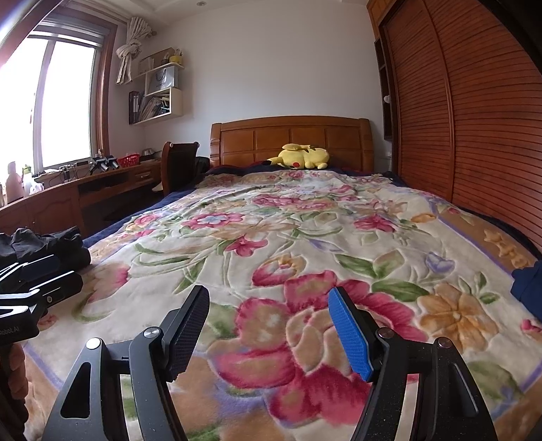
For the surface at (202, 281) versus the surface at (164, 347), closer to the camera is the surface at (164, 347).
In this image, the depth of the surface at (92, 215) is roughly 105.8 cm.
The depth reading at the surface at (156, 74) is 157.3 cm.
